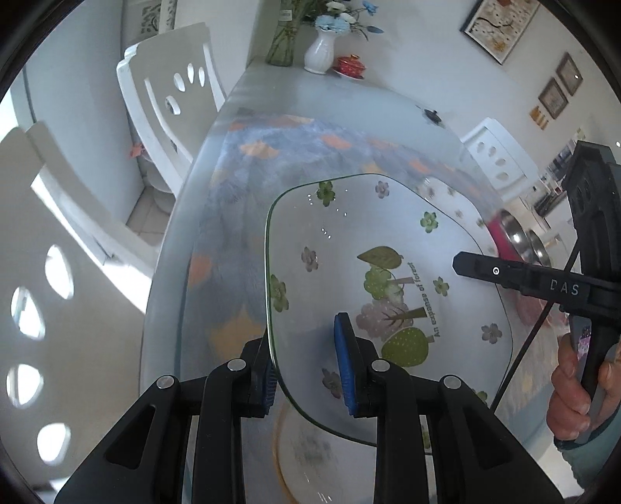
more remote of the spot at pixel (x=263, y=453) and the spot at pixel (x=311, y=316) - the spot at pixel (x=263, y=453)
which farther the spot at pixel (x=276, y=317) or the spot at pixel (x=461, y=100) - the spot at pixel (x=461, y=100)
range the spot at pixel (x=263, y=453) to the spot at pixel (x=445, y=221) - 247 millimeters
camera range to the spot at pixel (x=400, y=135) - 492 millimeters
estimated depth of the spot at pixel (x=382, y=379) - 68 millimeters
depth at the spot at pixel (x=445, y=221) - 180 millimeters
